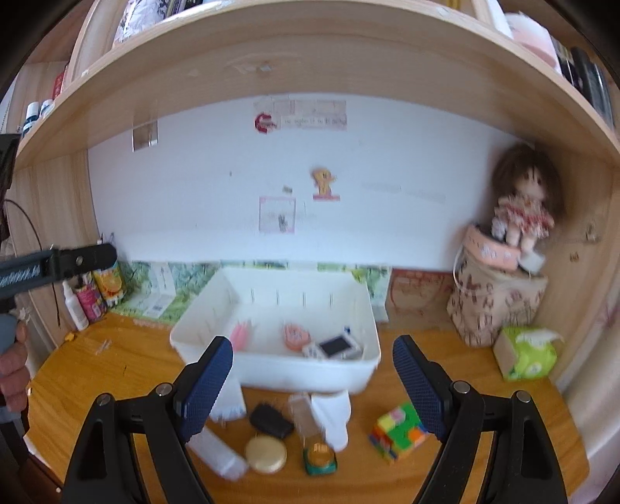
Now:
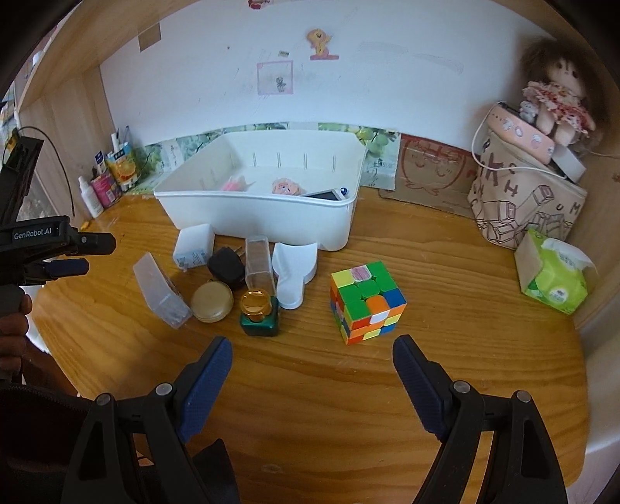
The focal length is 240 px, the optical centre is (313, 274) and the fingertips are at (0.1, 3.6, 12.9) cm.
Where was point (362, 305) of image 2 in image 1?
[406, 438]
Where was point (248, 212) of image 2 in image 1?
[279, 372]
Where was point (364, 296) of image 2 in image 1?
[405, 432]
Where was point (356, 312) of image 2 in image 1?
[403, 445]
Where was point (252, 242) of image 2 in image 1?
[294, 402]
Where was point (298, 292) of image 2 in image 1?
[344, 436]
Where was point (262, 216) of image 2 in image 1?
[293, 375]
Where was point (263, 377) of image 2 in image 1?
out of view
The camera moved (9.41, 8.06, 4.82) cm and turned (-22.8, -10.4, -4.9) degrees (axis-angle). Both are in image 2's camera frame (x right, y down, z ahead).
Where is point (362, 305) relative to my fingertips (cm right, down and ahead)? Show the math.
Same point in image 1: (406, 438)
Lens distortion: too large to triangulate
Estimated depth ≈ 20.2 cm
Right of the camera = (x - centre x) × depth / focal length = (362 - 313) × 20.2 / 240 = 4.1 cm
Down from the camera = (y - centre y) × depth / focal length = (305 - 274) × 20.2 / 240 = 2.6 cm
Offset = (right, down, depth) - fingertips = (4.1, 2.6, 20.2) - (0.1, 3.6, 12.9) = (4.0, -1.0, 7.3) cm
Between the fingers? no
